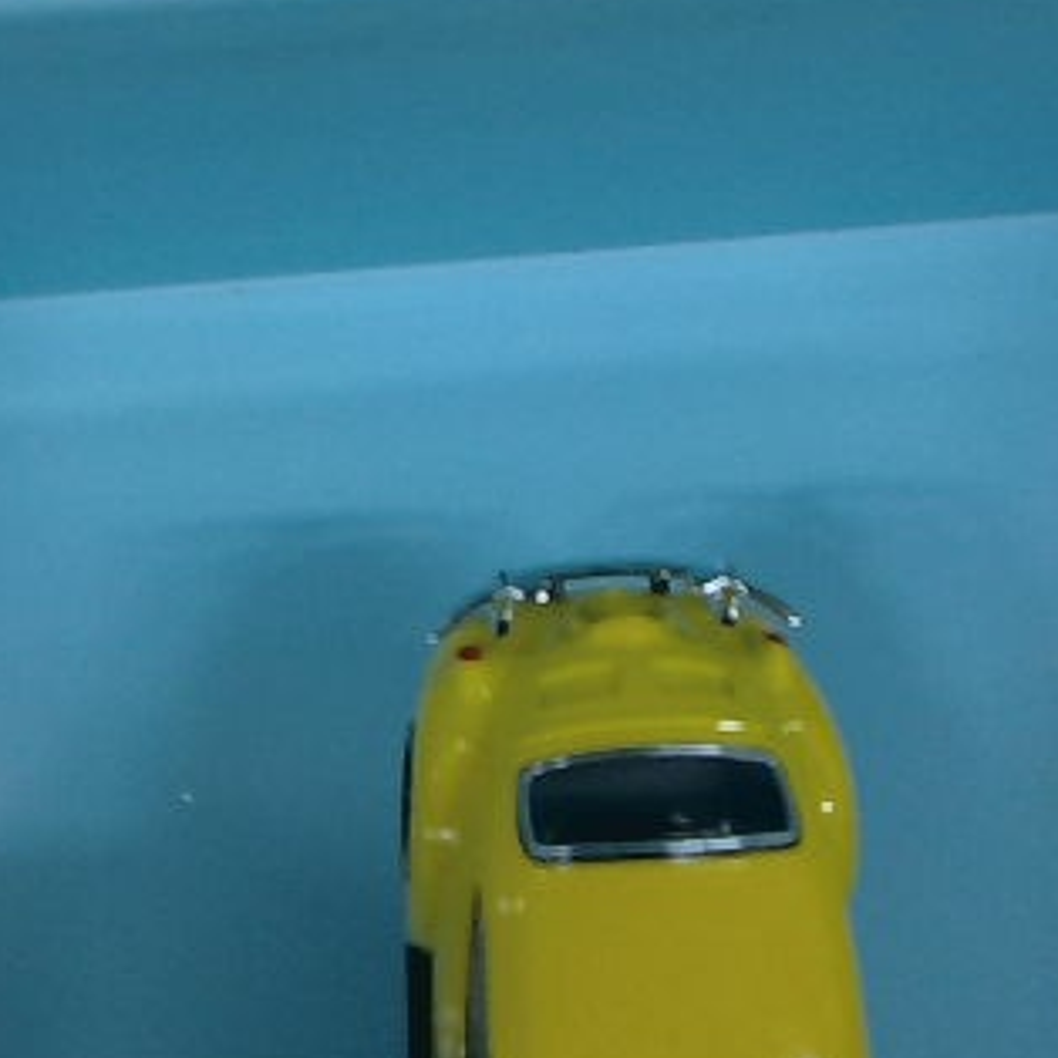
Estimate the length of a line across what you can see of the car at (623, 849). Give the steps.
Physical size ~ 4.2 cm
Endpoints: (402, 849), (857, 849)
Size in pixels = 857 - 402 = 455 px
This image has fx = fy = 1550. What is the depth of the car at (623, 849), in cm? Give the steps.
Depth = focal length * physical size / size in pixels = 1550 * 4.2 / 455 = 14.3 cm
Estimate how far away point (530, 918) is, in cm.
13.1
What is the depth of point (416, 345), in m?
0.22
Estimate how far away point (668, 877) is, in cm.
13.1
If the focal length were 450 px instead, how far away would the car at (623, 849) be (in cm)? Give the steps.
Depth = focal length * physical size / size in pixels = 450 * 4.2 / 455 = 4.2 cm
